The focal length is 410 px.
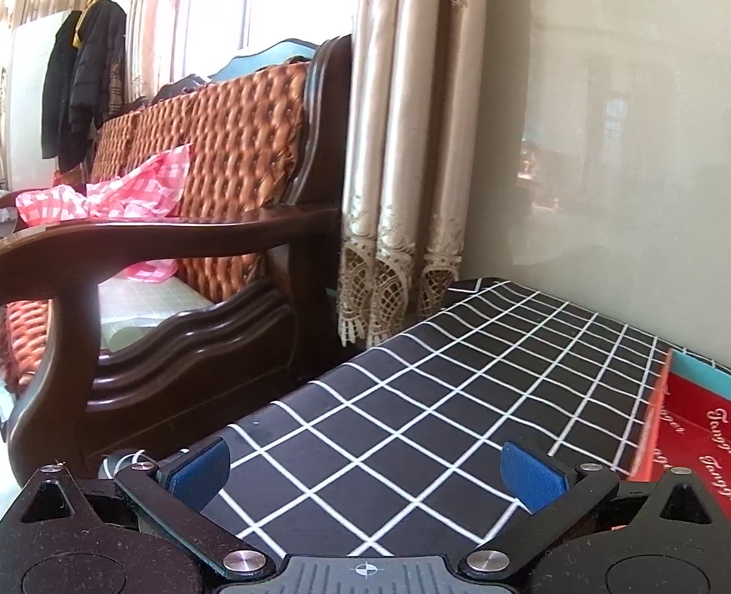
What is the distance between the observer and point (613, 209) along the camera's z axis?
0.482 m

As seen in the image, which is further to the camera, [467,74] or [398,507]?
[467,74]

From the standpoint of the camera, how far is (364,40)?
0.522 meters

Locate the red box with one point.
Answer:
[722, 447]

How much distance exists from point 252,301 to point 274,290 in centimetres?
4.2

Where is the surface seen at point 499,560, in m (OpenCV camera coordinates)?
(0.023, 0.043, 0.057)

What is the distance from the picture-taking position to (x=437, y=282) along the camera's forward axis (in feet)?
1.958

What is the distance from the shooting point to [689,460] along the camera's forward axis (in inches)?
8.85

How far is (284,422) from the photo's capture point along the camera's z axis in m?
0.258

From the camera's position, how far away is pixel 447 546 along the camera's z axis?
0.572ft

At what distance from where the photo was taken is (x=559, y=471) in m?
0.093

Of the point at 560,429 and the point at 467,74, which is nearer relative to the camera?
the point at 560,429

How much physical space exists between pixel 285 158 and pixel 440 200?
270mm

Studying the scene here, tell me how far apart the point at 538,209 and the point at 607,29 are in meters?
0.301

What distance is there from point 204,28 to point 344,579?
1657 millimetres

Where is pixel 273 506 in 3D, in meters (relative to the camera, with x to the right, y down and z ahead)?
(-0.048, 0.107, 0.192)

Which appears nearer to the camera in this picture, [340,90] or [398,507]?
[398,507]

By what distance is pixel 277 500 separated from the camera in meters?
0.196
